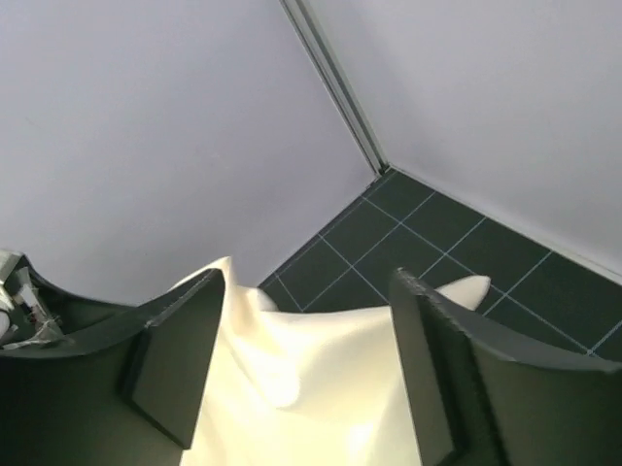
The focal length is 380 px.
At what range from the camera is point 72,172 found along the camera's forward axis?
1.727 feet

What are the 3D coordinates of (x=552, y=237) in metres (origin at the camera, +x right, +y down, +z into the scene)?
(0.301, 0.006, 0.473)

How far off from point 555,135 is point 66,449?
0.423 metres

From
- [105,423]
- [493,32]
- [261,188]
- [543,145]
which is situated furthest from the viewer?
[261,188]

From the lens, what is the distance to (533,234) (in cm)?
49.5

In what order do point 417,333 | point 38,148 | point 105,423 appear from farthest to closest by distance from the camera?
point 38,148 > point 417,333 > point 105,423

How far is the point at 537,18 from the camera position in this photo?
292 mm

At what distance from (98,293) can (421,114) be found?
577 millimetres

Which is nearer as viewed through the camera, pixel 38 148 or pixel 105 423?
pixel 105 423

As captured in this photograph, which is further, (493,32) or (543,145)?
(543,145)

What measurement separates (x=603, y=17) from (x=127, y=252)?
0.638 meters

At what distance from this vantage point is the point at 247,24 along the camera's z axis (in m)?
0.543

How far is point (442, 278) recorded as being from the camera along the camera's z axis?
1.730 feet

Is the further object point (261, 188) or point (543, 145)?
point (261, 188)

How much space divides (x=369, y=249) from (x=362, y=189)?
0.159 m

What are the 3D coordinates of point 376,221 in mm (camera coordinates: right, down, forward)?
(110, -18, 657)

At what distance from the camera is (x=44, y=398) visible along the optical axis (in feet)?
0.181

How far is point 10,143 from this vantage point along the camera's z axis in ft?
1.576

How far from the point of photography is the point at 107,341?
0.074 metres

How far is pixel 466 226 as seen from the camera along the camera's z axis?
0.561 m

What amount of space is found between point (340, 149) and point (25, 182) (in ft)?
1.610

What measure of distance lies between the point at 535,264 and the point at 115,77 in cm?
59.6

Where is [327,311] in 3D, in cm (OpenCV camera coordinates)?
(2.3, 12.2, 59.2)
